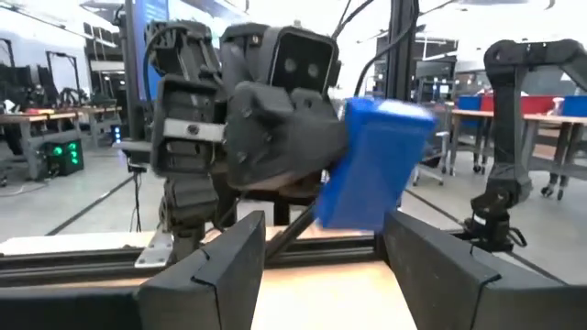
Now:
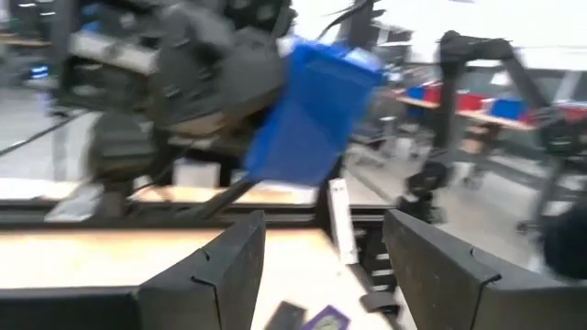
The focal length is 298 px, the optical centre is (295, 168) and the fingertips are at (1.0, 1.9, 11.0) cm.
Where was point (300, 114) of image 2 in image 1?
[363, 165]
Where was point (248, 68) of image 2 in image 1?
[309, 133]
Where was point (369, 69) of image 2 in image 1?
[424, 121]
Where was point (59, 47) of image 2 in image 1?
[155, 134]
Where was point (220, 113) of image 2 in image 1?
[289, 172]
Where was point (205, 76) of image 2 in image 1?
[268, 139]
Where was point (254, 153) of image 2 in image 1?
[323, 204]
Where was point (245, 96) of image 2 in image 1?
[311, 157]
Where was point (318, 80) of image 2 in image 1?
[378, 136]
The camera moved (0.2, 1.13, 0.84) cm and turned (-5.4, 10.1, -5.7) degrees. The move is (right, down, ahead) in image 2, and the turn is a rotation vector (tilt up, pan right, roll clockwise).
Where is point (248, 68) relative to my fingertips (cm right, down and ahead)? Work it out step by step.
Same point in image 1: (309, 133)
Lens distortion: small
Without the rotation = (309, 133) rotated by (5.4, -10.1, 5.7) degrees = (261, 103)
Disparity in y = 103 - 68 = 35 px
Pixels from centre = 103 - 168 = -65 px
Depth = (focal length * move down - pixels from centre * move ahead) / disparity = (298 * 1.13 - (-65) * 0.84) / 35 = (336.74 - (-54.6)) / 35 = 391.34 / 35 = 11.2 cm
Right of the camera = (x - centre x) * depth / focal length = (248 - 295) * 11.2 / 298 = -1.8 cm
Down from the camera = (y - centre y) * depth / focal length = (68 - 168) * 11.2 / 298 = -3.8 cm
From the fingertips = (right, down, depth) - fingertips = (-1.8, -3.8, 11.2) - (1.0, 1.9, 11.0) = (-2.8, -5.7, 0.2) cm
If I closed now, would that point be between the fingertips? no
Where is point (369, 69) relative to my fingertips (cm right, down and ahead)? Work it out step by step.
Same point in image 1: (424, 121)
Lens distortion: small
Without the rotation = (424, 121) rotated by (5.4, -10.1, 5.7) degrees = (372, 105)
Disparity in y = 105 - 69 = 36 px
Pixels from centre = 105 - 168 = -63 px
Depth = (focal length * move down - pixels from centre * move ahead) / disparity = (298 * 1.13 - (-63) * 0.84) / 36 = (336.74 - (-52.92)) / 36 = 389.66 / 36 = 10.8 cm
Right of the camera = (x - centre x) * depth / focal length = (369 - 295) * 10.8 / 298 = 2.7 cm
Down from the camera = (y - centre y) * depth / focal length = (69 - 168) * 10.8 / 298 = -3.6 cm
From the fingertips = (right, down, depth) - fingertips = (2.7, -3.6, 10.8) - (1.0, 1.9, 11.0) = (1.7, -5.5, -0.2) cm
If I closed now, would that point be between the fingertips? no
